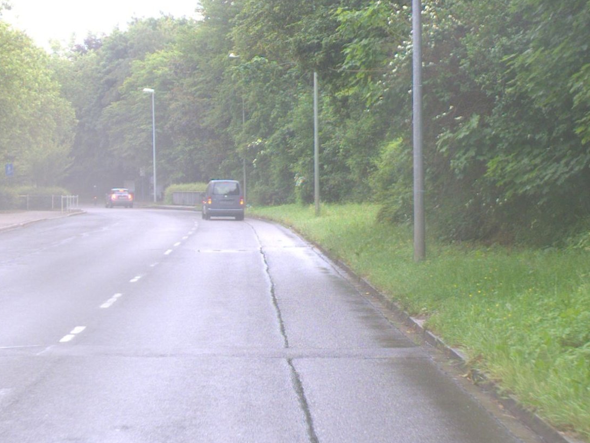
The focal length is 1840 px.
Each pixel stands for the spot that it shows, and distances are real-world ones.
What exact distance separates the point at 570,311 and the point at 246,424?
5.57 m

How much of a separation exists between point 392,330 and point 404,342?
3.32ft

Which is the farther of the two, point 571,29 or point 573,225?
point 573,225

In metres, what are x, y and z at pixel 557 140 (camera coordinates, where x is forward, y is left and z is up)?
(27.29, -3.89, 1.19)

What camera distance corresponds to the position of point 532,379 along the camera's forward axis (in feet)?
41.9

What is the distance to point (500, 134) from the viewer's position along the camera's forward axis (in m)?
28.0

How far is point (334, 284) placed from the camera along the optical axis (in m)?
28.1

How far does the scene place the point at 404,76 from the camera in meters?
29.9

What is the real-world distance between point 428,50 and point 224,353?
13.7m

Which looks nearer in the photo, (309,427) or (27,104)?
(309,427)

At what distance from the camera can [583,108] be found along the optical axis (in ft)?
82.7

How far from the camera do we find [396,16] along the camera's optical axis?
3144cm

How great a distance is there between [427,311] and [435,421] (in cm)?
845

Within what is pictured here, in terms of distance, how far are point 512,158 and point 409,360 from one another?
39.3 feet

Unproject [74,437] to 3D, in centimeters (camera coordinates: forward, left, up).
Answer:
(1098, 132, -128)

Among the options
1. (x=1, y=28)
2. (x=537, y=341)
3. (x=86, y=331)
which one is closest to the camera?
(x=537, y=341)

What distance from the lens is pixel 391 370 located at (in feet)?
49.4

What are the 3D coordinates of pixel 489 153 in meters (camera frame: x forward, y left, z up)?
(27.91, -2.93, 1.02)

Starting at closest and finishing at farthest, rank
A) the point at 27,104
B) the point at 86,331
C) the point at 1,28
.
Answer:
the point at 86,331 < the point at 1,28 < the point at 27,104

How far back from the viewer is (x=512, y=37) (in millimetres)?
27595

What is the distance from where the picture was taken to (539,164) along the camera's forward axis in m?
26.7

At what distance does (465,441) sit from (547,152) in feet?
55.4

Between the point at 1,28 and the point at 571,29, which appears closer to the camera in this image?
the point at 571,29
